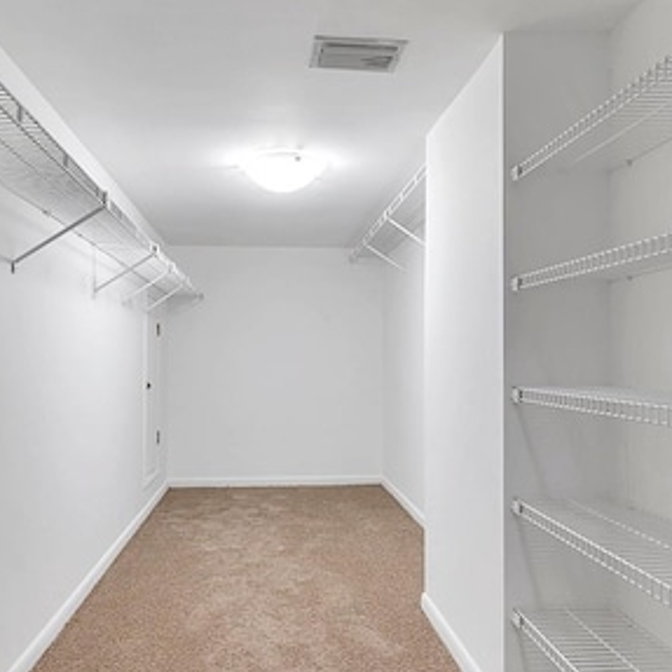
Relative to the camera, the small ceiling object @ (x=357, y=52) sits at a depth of 2.98 m.
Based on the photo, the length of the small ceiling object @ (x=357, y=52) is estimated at 0.34 m.
